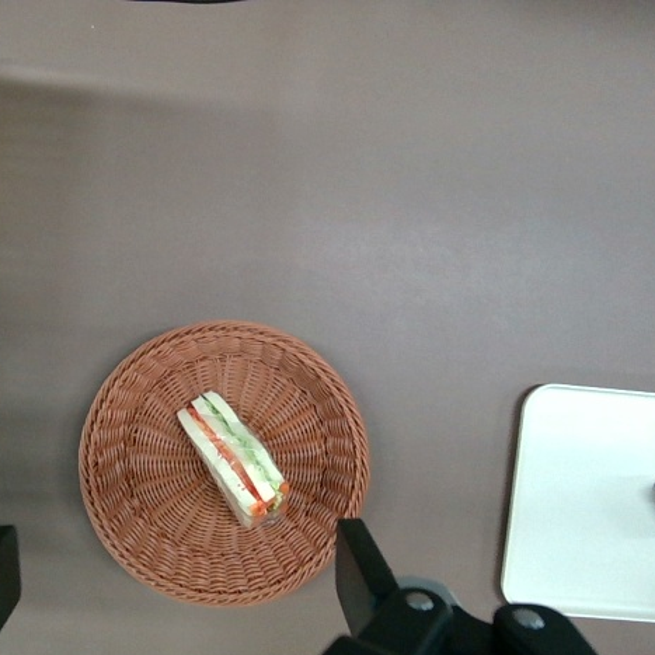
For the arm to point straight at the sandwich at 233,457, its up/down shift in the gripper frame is 0.11 metres down.
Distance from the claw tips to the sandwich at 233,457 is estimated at 0.35 metres.
